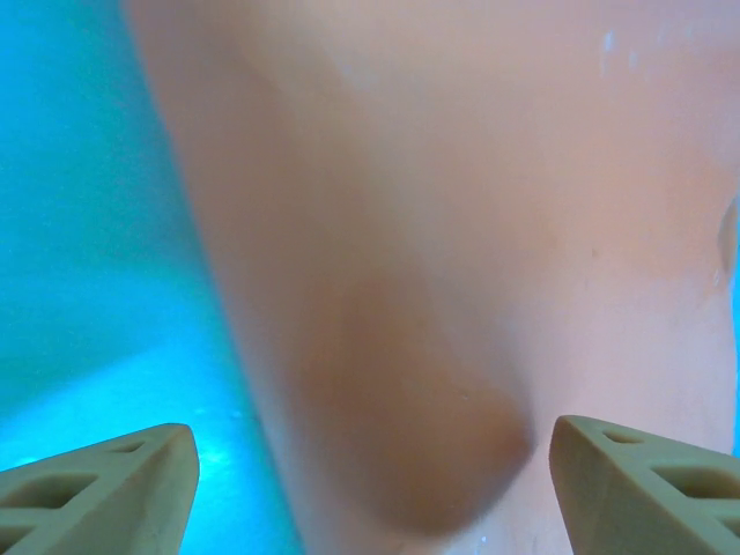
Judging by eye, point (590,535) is 0.079 m from the camera.
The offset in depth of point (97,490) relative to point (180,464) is -0.022 m.
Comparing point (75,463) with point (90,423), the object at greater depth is point (90,423).
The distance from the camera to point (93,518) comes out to 0.062 m.
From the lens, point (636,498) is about 0.065 m away.
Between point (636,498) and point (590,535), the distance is 0.020 m.
